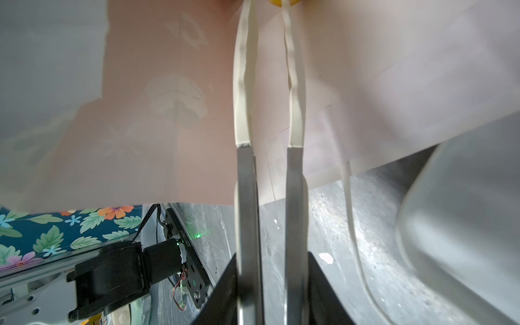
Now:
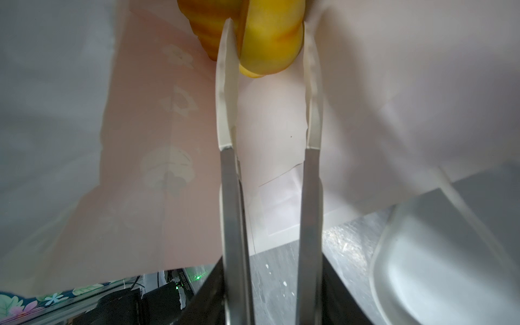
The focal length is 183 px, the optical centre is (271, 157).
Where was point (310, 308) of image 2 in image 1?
on the gripper
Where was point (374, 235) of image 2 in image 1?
[402, 185]
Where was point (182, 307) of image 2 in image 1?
[183, 261]
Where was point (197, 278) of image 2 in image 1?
[198, 236]
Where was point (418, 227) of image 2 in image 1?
[459, 173]
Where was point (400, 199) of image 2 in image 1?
[442, 145]
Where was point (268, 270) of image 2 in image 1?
[276, 225]
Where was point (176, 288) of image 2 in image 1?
[177, 244]
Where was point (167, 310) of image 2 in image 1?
[168, 263]
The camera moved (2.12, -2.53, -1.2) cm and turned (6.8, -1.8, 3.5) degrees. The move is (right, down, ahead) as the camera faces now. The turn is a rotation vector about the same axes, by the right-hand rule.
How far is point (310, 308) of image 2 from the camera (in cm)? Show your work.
In image 1: it moves with the camera, so can't triangulate
Estimated depth ~ 6.4 cm
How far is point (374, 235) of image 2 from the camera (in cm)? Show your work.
In image 1: (402, 185)
Lens distortion: small
With the camera's turn undone = (402, 185) rotated by (-6.8, 1.8, -3.5) degrees = (416, 200)
Parallax in x = 416 - 374 = 42 px
Pixels from centre = 416 - 271 = 145 px
Depth = (focal length * move right - pixels from centre * move ahead) / parallax = (183 * 2.12 - 145 * (-1.2)) / 42 = (387.96 - (-174)) / 42 = 561.96 / 42 = 13.4 cm
